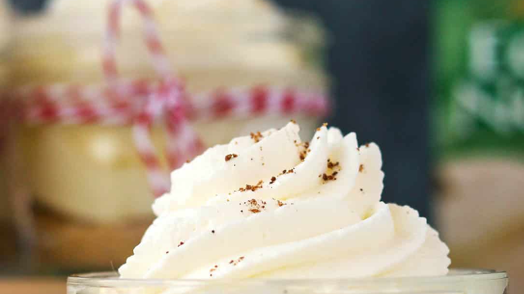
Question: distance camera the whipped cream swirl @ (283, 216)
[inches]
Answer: Approximately 11.4 inches

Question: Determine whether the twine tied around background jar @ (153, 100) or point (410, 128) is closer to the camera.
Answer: The twine tied around background jar @ (153, 100)

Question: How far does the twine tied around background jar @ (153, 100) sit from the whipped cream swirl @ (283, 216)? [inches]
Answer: Approximately 6.4 inches

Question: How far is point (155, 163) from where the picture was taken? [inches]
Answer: Approximately 17.4 inches

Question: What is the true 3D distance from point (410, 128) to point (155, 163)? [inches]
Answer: Approximately 7.4 inches

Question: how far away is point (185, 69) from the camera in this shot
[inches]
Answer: Approximately 17.9 inches

